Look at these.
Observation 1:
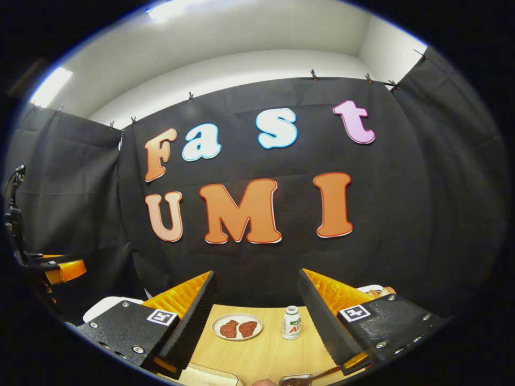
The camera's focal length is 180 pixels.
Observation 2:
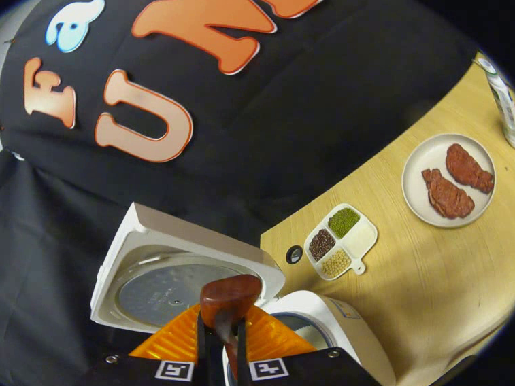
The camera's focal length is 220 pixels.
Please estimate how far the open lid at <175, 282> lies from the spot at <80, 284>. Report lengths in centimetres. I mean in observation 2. 69.2
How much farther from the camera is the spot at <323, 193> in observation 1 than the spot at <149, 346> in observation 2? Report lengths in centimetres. 63.8
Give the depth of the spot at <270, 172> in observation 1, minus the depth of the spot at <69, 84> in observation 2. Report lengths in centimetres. 40.8
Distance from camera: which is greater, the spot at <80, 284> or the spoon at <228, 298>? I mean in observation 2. spot at <80, 284>
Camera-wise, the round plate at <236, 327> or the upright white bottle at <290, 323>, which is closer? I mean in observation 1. upright white bottle
